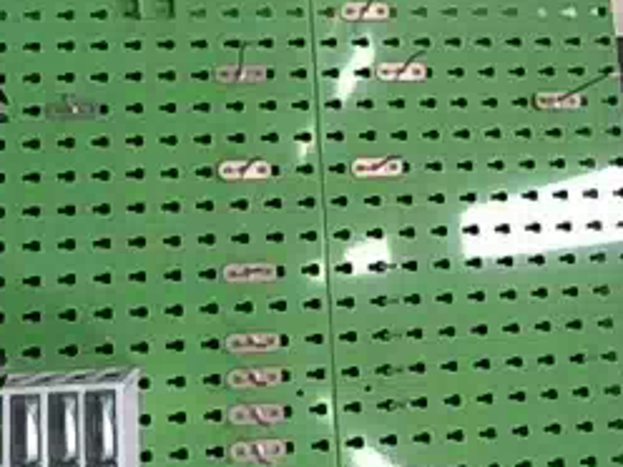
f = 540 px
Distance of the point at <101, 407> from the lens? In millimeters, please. ~578 mm.
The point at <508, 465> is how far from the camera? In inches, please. ~32.7 in.
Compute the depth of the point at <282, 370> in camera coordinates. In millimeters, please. ~780 mm.
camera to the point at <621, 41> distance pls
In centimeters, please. ~102.7 cm.
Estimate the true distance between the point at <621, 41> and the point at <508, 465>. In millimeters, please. ~746 mm.
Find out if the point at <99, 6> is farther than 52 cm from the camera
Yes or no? Yes.
